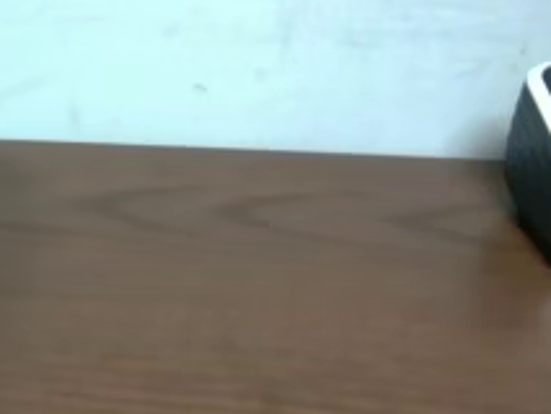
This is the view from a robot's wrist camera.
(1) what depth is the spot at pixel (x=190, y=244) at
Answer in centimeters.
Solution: Close to 48.6cm.
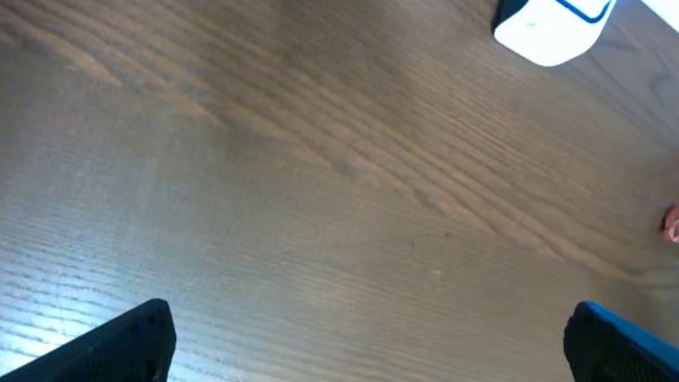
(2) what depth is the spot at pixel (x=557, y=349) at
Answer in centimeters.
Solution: Close to 43.3cm.
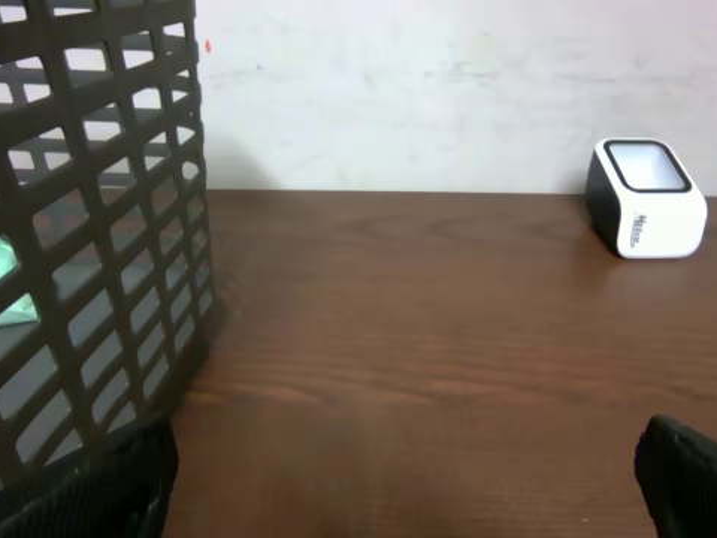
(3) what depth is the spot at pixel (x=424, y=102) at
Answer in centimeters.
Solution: Close to 53.6cm.
